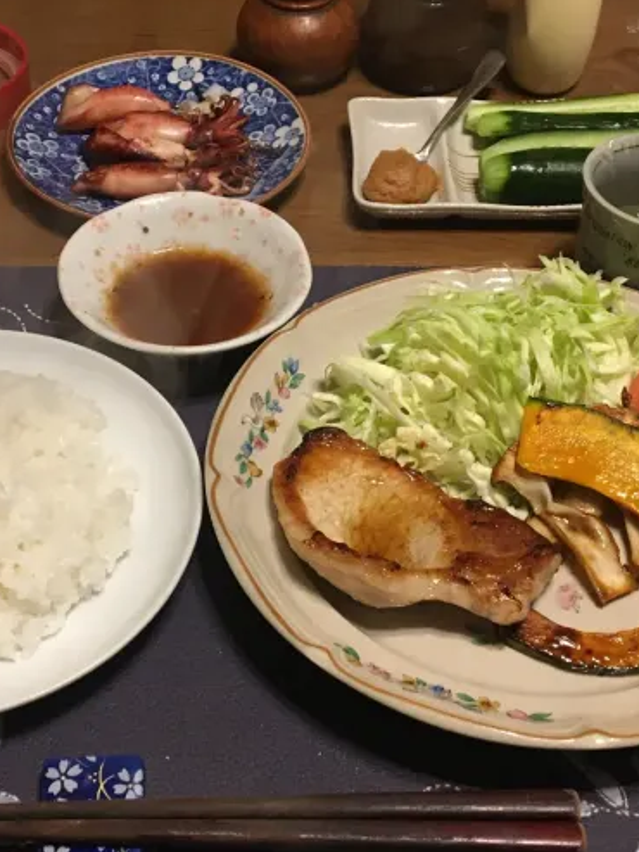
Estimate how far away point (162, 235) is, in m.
0.605
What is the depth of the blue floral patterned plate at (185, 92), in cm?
70.2
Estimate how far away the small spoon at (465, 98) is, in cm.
69.7
